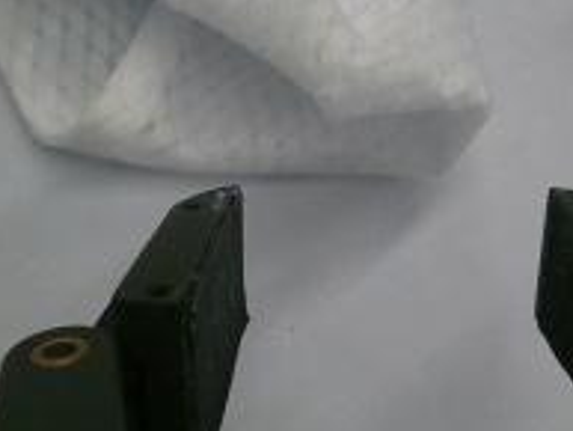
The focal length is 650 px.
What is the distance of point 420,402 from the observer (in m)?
0.145

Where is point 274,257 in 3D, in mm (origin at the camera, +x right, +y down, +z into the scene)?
(-2, 10, 150)

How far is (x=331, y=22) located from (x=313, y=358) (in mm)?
71

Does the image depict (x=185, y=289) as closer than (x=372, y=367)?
Yes

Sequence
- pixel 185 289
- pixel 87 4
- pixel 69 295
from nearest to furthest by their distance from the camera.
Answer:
pixel 185 289
pixel 69 295
pixel 87 4

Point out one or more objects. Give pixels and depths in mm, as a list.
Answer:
- cloth (221, 19): 131 mm

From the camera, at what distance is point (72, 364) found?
69mm

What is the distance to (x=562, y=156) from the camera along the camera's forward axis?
0.621 ft

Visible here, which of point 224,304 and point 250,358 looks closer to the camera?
point 224,304

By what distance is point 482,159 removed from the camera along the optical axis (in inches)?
7.07

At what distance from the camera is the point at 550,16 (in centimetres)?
21.3

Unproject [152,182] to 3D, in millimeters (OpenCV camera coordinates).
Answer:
(-30, -7, 149)

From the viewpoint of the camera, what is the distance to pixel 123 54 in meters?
0.159

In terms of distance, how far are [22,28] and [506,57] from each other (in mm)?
138

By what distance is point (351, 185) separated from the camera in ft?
0.537

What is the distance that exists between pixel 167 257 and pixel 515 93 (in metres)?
0.147

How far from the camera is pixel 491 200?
0.572 ft

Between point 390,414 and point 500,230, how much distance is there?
0.199 feet
